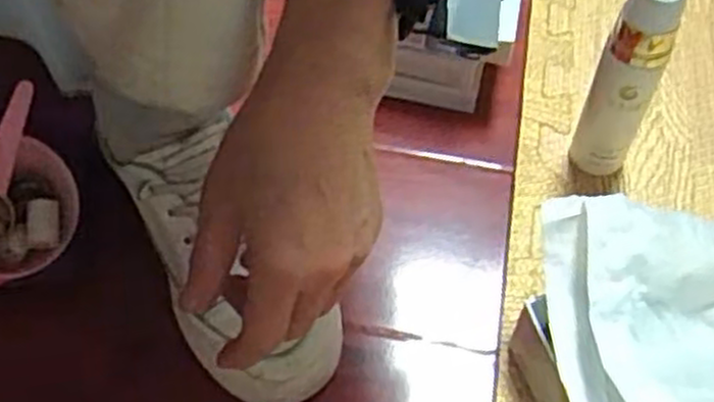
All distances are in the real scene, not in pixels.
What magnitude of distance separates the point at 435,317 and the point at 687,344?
18.8cm

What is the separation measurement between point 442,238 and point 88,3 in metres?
0.30

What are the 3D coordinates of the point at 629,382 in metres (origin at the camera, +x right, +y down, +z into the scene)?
(0.133, 0.089, 0.390)

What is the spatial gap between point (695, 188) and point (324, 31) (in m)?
0.35

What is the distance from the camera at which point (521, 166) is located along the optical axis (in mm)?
587

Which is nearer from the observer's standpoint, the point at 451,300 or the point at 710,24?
the point at 451,300

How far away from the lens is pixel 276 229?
34.7cm

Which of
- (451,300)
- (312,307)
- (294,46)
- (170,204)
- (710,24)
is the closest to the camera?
(294,46)

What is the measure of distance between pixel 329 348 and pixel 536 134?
0.23 meters

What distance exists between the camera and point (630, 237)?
1.418ft

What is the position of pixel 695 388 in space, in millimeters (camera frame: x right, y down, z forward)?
(166, 92, 390)

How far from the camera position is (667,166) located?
1.912ft

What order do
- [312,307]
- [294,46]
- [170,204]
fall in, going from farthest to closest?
[170,204] → [312,307] → [294,46]

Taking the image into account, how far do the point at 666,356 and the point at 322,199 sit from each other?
0.655ft

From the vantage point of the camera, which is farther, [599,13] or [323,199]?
[599,13]

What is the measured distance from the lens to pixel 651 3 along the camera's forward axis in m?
0.46

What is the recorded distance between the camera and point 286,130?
0.34 metres

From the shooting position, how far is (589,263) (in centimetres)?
43.4

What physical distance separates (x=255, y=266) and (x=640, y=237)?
0.694 feet

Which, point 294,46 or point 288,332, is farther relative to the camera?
point 288,332

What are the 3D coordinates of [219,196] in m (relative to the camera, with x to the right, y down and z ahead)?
(-0.058, -0.002, 0.359)

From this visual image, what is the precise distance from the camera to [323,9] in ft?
1.11

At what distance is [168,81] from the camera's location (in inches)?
14.01
